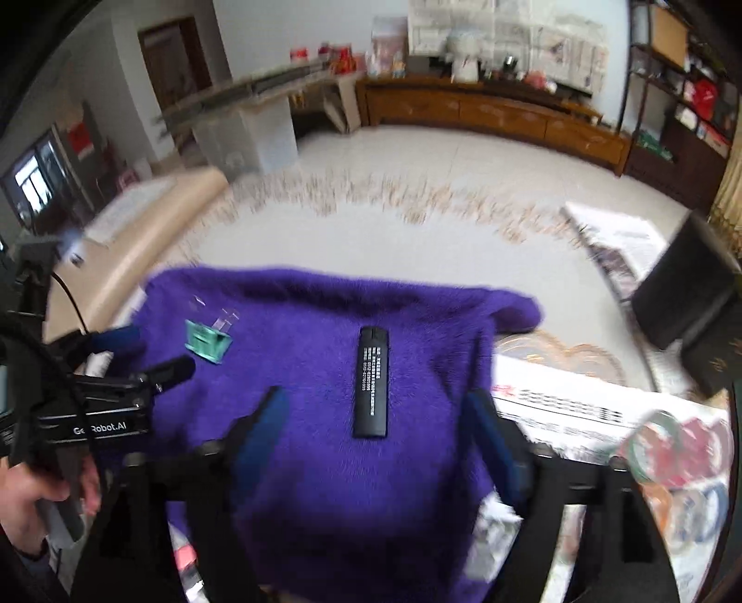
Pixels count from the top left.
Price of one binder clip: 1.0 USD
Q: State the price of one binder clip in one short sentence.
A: One binder clip costs 1.0 USD.
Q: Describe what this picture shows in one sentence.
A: A wide-angle view past dark gripper jaws shows a purple cloth with a small black object and a green binder clip on it, with rolls of tape on printed paper to the right and a room with wooden furniture behind.
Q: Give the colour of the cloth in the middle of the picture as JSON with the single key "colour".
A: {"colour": "purple"}
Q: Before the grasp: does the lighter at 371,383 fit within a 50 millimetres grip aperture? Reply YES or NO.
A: YES
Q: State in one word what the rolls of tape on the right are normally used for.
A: Sticking
